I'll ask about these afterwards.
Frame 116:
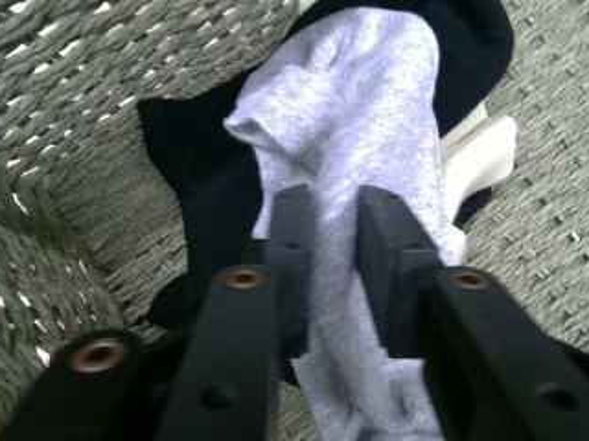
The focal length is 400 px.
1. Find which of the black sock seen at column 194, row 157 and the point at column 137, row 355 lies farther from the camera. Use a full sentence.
Of the two, the black sock seen at column 194, row 157 and the point at column 137, row 355, the farther is the black sock seen at column 194, row 157.
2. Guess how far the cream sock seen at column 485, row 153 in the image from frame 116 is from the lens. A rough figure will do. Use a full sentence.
The cream sock seen at column 485, row 153 in the image from frame 116 lies at roughly 154 mm from the camera.
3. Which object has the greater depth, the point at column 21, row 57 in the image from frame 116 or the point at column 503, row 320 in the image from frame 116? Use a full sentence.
Of the pair the point at column 21, row 57 in the image from frame 116 and the point at column 503, row 320 in the image from frame 116, the one farther out is the point at column 21, row 57 in the image from frame 116.
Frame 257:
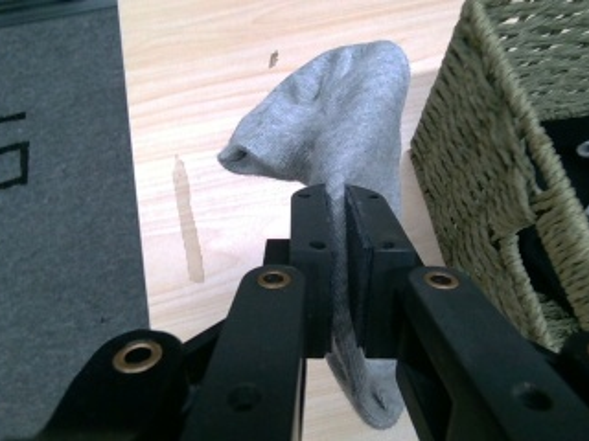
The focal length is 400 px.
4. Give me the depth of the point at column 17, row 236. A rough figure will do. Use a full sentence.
The distance between the lens and the point at column 17, row 236 is 942 mm.
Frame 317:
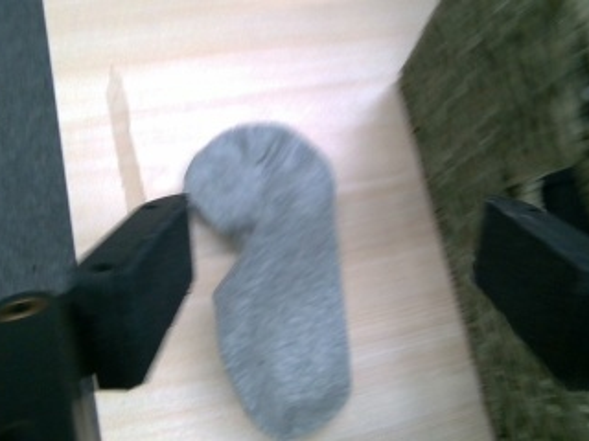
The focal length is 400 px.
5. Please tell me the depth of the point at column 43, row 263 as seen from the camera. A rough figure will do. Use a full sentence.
Relative to the camera, the point at column 43, row 263 sits at a depth of 791 mm.
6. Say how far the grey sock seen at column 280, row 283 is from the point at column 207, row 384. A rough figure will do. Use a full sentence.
distance from the grey sock seen at column 280, row 283 to the point at column 207, row 384 is roughly 59 mm
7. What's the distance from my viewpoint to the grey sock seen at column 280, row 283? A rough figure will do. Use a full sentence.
From the lens, the grey sock seen at column 280, row 283 is about 198 mm away.
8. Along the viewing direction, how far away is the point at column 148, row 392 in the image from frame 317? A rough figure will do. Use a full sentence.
In camera coordinates, the point at column 148, row 392 in the image from frame 317 has a depth of 188 mm.
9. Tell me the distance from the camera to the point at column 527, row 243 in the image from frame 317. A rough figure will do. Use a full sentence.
The distance from the camera to the point at column 527, row 243 in the image from frame 317 is 79 mm.
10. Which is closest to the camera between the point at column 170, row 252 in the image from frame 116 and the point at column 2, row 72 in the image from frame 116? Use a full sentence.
For the point at column 170, row 252 in the image from frame 116 versus the point at column 2, row 72 in the image from frame 116, closer to the camera is the point at column 2, row 72 in the image from frame 116.
